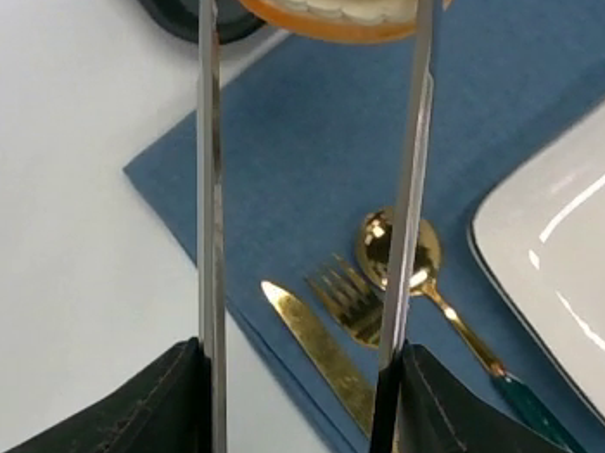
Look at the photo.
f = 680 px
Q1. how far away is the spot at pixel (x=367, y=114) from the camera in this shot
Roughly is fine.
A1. 34 centimetres.

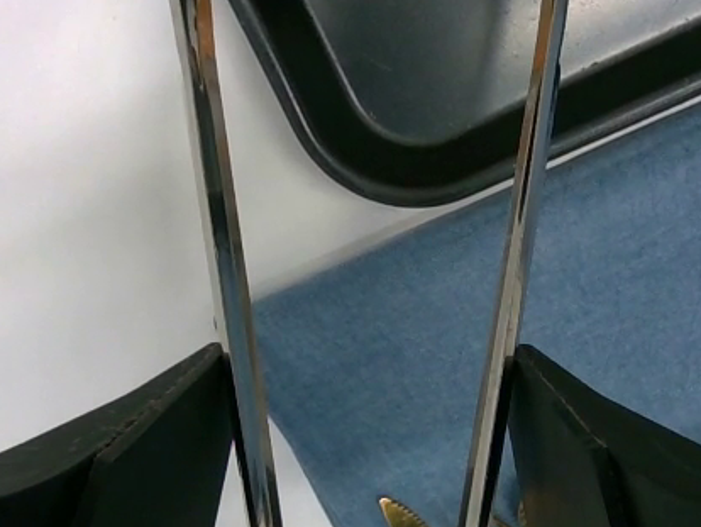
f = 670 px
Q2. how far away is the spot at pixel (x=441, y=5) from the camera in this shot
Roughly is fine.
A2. 20 centimetres.

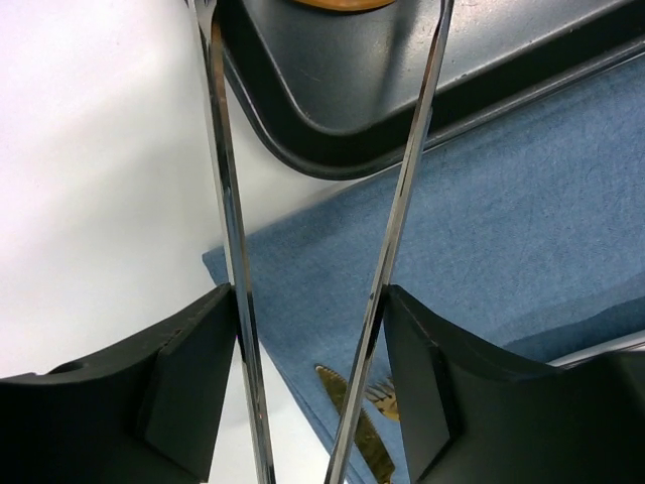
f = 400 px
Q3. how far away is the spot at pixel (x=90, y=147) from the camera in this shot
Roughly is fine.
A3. 19 centimetres.

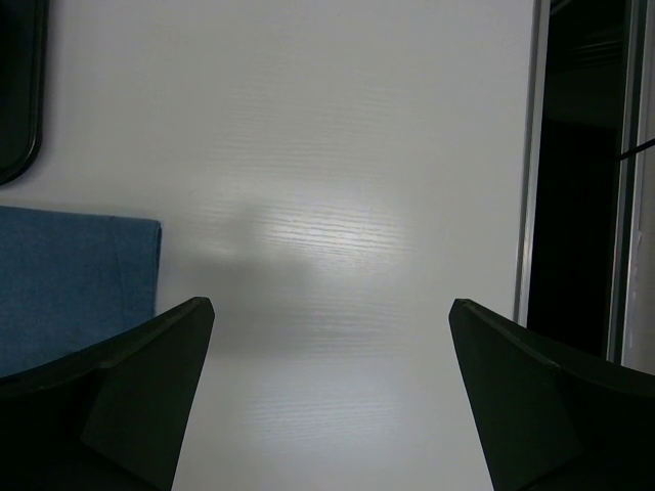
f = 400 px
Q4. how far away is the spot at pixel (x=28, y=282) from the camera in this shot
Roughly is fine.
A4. 28 centimetres.

